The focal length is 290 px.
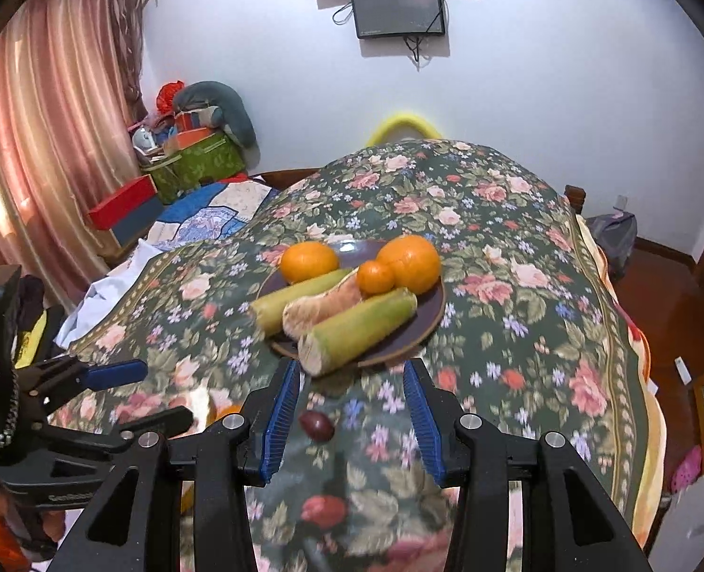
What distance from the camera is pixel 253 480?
0.059m

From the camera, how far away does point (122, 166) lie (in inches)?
48.27

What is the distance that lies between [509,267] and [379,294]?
192 mm

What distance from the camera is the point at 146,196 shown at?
0.910 m

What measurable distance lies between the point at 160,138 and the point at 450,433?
198.1 cm

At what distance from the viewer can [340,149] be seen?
147.1cm

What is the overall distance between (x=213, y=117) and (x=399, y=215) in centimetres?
146.1

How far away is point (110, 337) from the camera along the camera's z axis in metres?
0.322

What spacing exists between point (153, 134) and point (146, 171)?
0.899 feet

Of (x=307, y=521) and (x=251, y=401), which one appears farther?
(x=307, y=521)

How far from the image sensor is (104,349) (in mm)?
301

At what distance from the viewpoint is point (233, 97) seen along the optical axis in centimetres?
129.3

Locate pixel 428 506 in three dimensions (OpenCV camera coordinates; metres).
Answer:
(0.050, 0.143, 0.146)

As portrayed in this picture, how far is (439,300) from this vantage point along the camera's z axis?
0.273 meters

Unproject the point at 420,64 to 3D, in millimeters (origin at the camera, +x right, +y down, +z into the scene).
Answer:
(316, -1028, 1041)

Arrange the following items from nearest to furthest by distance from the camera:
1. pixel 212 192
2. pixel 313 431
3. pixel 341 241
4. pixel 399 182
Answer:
pixel 313 431 < pixel 341 241 < pixel 399 182 < pixel 212 192

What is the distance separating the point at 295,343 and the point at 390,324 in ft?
0.273

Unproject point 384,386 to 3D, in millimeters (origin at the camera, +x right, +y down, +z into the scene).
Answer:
(26, 80, 225)

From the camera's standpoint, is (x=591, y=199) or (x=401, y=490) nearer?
(x=401, y=490)

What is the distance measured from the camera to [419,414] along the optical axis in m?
0.089

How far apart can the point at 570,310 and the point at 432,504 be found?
248mm

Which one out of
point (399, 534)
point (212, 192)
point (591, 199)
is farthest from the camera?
point (591, 199)

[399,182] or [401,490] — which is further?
[399,182]
